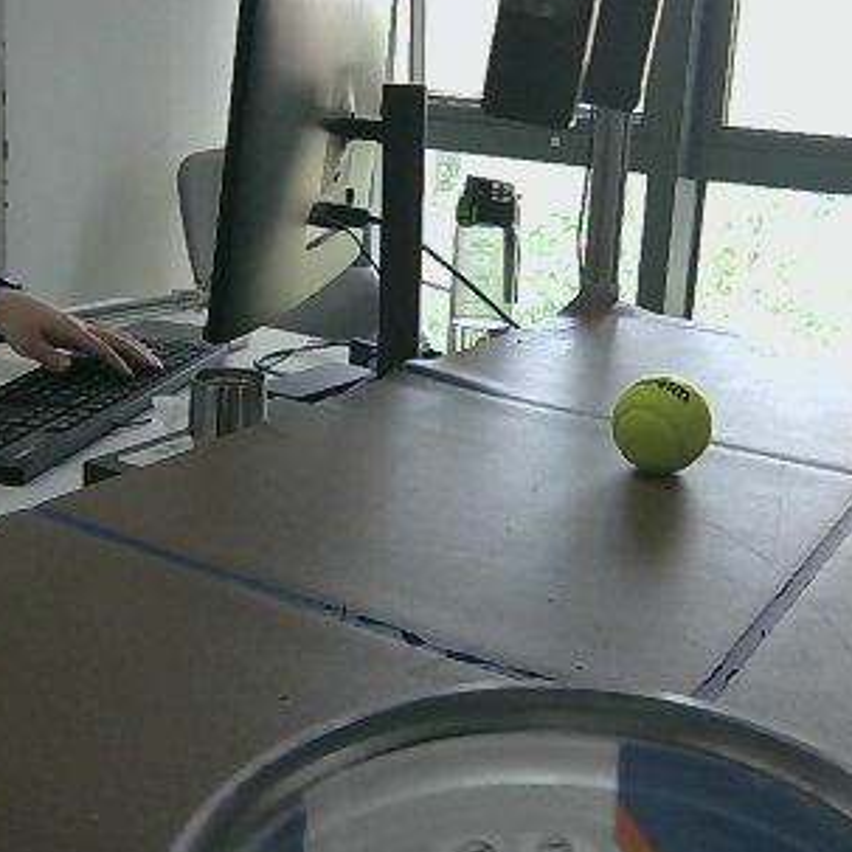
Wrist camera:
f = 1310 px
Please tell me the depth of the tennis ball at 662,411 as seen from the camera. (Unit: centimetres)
approximately 86.1 centimetres
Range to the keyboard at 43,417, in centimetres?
approximately 119.0 centimetres
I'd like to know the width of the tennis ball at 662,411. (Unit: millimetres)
approximately 65 millimetres
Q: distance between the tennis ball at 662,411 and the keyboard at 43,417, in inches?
approximately 24.0 inches
